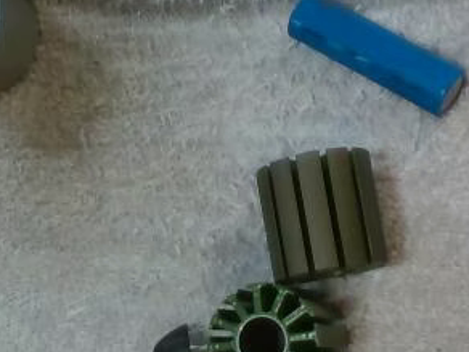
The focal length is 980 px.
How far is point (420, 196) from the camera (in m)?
0.347
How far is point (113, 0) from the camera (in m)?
0.404
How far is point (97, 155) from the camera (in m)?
0.404
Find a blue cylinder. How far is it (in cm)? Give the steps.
Location: (413, 73)
Edge pixels: (293, 10), (457, 95)
Span in the image = √((457 − 293)² + (95 − 10)²) = 185 px
Real span ≈ 6.6 cm
Depth = focal length × real span ÷ span in the image = 980 × 6.6 ÷ 185 = 35.0 cm
